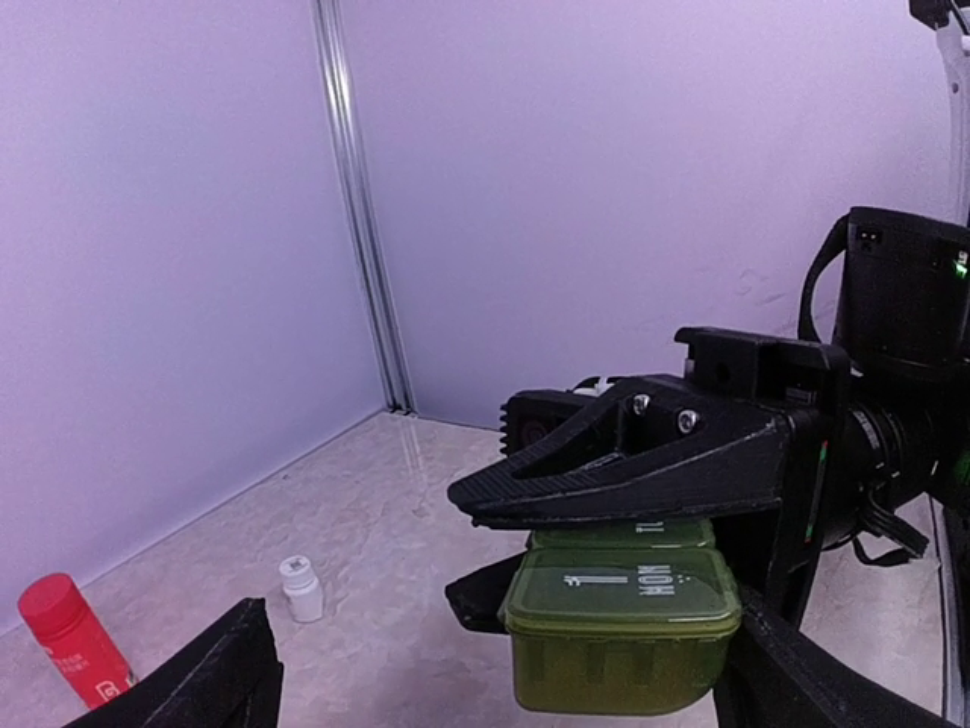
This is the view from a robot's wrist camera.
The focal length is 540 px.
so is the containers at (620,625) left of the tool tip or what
No.
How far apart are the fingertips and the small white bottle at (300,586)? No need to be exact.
It measures 13 inches.
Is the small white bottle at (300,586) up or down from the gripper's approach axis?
It's down.
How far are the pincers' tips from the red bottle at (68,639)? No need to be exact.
Estimated at 14 inches.
